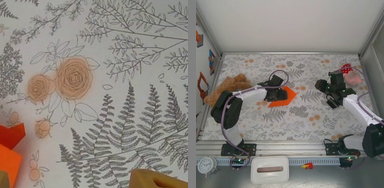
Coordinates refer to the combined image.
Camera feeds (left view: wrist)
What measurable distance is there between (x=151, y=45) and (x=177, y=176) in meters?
0.100

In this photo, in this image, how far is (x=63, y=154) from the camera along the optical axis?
27.4 cm

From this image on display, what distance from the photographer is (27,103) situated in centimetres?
30.0

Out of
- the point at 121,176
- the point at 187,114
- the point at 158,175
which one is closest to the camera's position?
the point at 158,175

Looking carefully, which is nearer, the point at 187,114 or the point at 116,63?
the point at 187,114

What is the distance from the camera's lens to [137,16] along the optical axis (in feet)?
0.825

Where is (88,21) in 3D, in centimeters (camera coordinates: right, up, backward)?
(-0.5, 6.6, -27.4)

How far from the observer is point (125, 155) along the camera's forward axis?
0.807 ft

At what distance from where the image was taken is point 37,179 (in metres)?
0.286

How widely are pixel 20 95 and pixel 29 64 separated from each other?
3.4 cm

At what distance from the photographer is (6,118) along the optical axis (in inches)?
12.30

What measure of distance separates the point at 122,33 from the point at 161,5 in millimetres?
39

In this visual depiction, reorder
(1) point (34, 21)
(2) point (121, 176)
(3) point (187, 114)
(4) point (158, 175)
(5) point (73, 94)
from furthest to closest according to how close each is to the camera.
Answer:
(1) point (34, 21) → (5) point (73, 94) → (2) point (121, 176) → (3) point (187, 114) → (4) point (158, 175)

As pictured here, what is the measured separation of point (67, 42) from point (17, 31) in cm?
6.9

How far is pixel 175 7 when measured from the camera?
9.33 inches

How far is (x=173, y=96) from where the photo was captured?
0.761ft

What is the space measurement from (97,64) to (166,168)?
10.1 centimetres

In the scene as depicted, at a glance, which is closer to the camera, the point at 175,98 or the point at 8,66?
the point at 175,98

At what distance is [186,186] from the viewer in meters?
0.083

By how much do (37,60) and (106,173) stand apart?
128 mm

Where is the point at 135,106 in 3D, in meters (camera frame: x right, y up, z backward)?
(0.033, -0.010, -0.246)

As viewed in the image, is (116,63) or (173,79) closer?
(173,79)

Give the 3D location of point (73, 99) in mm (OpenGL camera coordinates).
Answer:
(-19, -5, -275)
